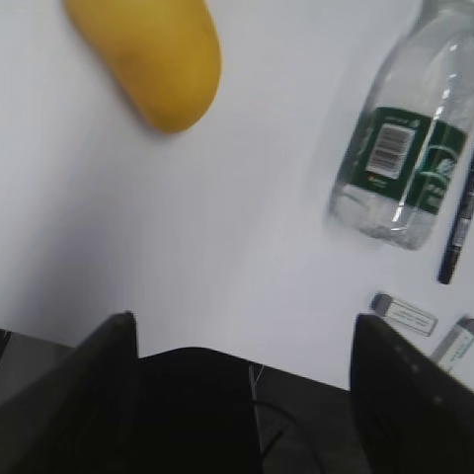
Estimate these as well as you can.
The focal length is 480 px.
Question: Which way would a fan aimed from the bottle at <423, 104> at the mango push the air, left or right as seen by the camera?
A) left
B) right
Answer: A

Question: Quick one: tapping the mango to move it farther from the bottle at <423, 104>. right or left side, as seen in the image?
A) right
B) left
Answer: A

